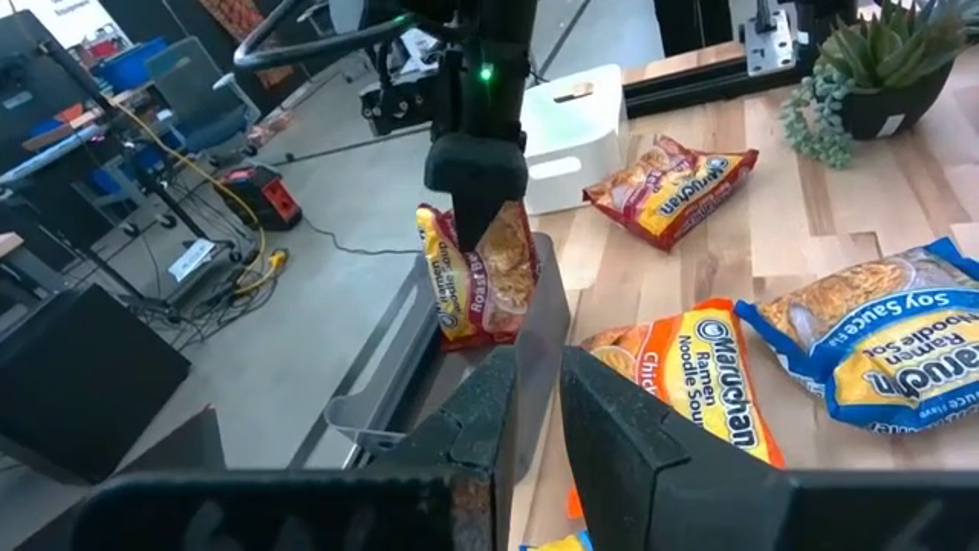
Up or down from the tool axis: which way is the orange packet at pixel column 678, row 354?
down
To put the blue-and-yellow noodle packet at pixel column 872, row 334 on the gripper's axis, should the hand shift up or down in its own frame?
down
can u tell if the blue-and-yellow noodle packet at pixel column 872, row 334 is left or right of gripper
right
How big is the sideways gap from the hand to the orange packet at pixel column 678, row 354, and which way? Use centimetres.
right 11.4
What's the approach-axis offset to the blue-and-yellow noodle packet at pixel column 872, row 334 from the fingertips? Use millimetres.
172
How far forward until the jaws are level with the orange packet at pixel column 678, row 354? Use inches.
7.9
